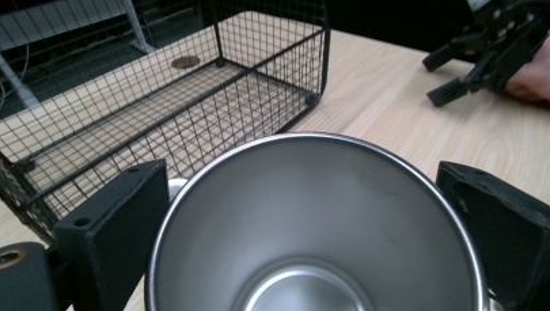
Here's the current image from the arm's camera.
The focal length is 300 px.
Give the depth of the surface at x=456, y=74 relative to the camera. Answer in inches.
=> 17.4 inches, roughly.
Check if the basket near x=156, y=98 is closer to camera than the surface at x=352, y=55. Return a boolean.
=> true
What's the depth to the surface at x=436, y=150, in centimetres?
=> The camera is 32.5 centimetres from the surface at x=436, y=150.
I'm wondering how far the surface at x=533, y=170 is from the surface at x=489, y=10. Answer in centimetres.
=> I get 17.4 centimetres.
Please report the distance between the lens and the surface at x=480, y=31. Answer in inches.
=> It's roughly 15.0 inches from the lens.
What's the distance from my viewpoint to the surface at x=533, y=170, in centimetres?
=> I'd estimate 29.8 centimetres.
